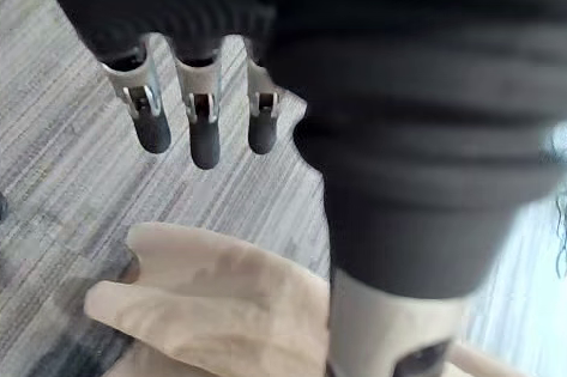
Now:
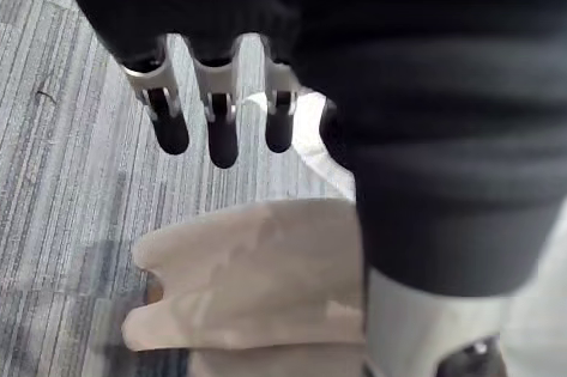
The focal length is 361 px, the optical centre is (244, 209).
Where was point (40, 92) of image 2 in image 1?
hidden
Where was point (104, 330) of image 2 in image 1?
[73, 288]
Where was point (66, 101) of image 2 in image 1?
hidden
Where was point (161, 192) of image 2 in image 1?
[179, 189]
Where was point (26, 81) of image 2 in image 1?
hidden
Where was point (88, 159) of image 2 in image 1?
[130, 132]
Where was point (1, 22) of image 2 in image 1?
out of view
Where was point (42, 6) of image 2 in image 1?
out of view
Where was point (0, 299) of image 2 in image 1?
out of view
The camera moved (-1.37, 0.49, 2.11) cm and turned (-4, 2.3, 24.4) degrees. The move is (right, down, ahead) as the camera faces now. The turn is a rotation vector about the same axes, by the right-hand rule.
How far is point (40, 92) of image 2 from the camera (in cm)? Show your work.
Same point in image 1: hidden, so can't triangulate
Depth ≈ 58.3 cm
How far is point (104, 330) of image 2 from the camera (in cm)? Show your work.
Same point in image 1: (73, 288)
Lens distortion: small
With the camera's turn undone = (73, 288) rotated by (4, -2.3, -24.4) degrees = (102, 330)
Parallax in x = 102 - 104 = -2 px, too small to triangulate
Depth ≈ 53.7 cm
